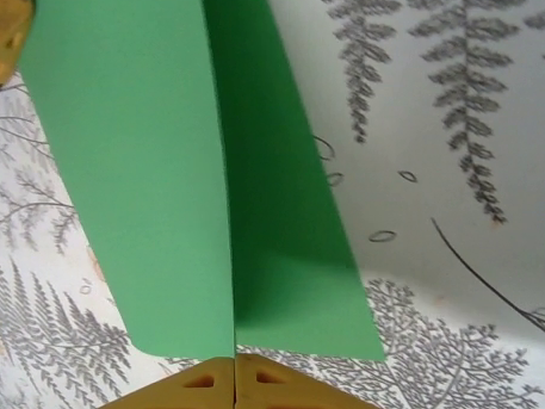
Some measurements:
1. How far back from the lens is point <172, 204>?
I'd say 12.8 cm.
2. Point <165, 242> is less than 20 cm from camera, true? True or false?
true
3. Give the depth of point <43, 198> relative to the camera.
The depth is 17.4 cm.
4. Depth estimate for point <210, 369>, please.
Close to 8.3 cm.
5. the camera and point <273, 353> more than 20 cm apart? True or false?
false
